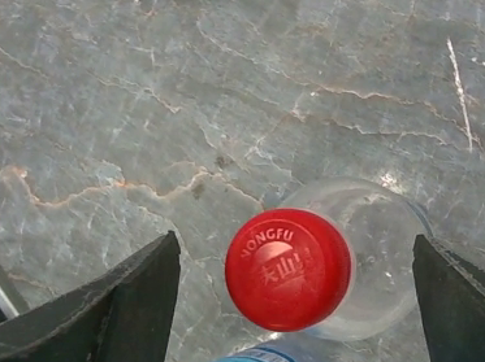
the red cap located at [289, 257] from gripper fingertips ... 2.3 centimetres.
